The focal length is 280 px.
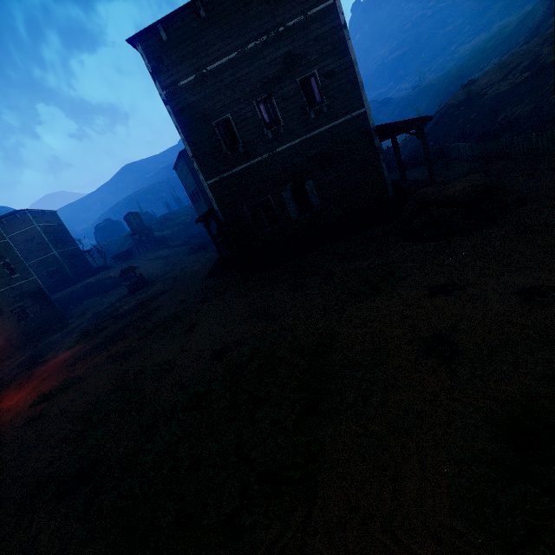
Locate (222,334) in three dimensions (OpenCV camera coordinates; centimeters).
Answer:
(-189, 195, 954)

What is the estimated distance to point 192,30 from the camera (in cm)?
1121

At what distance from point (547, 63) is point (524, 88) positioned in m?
1.90

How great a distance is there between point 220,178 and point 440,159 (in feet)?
59.1

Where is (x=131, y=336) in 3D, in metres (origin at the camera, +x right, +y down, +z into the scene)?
(-7.26, 2.91, 13.78)

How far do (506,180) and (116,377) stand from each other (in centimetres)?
1719

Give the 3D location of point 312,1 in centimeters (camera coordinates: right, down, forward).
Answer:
(136, -1068, 1073)

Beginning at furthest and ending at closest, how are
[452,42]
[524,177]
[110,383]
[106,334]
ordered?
[452,42] > [106,334] > [524,177] > [110,383]

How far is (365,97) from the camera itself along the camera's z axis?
1172 cm

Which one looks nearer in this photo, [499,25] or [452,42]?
[499,25]

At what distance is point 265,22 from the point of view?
11016 mm

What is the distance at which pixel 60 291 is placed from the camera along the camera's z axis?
37.8 m

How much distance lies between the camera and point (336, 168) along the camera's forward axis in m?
12.7

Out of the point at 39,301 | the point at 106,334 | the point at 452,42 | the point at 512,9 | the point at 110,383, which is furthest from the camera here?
the point at 452,42

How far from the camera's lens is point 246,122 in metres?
12.2

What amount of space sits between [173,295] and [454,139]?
83.0ft

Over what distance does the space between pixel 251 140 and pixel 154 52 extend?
5.14 meters

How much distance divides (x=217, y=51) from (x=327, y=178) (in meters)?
6.86

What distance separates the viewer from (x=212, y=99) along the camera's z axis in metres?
12.0

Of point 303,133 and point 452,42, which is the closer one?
point 303,133

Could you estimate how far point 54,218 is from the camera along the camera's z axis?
41.9 m

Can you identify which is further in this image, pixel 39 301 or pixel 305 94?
pixel 39 301

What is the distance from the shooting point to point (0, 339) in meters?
21.7
